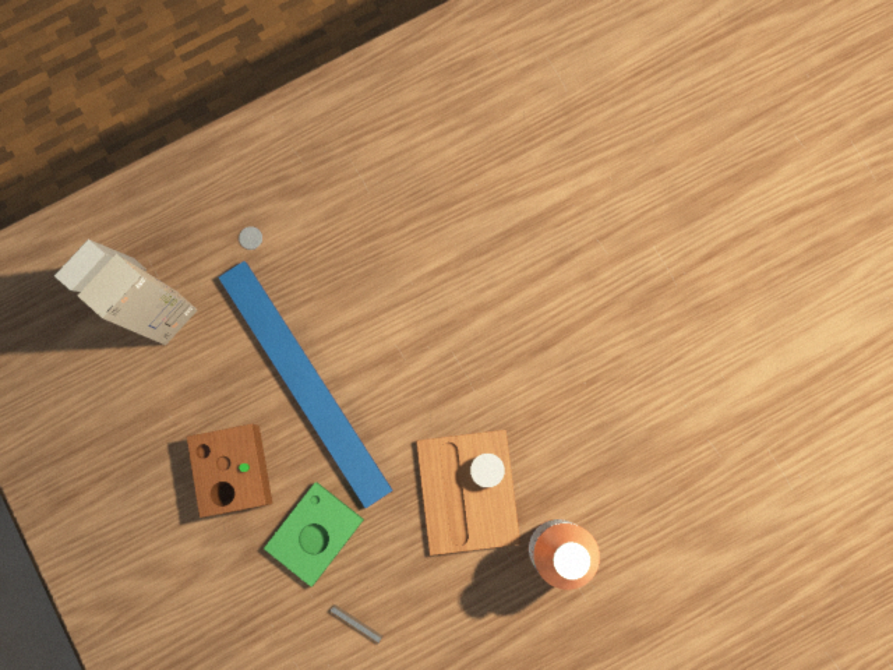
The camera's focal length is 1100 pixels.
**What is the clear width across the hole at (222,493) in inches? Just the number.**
1

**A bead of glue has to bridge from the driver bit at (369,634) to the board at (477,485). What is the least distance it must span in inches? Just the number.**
4

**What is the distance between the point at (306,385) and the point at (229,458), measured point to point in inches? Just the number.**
4

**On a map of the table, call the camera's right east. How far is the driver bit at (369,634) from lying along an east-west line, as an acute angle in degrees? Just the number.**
32

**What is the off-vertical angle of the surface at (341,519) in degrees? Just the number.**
90

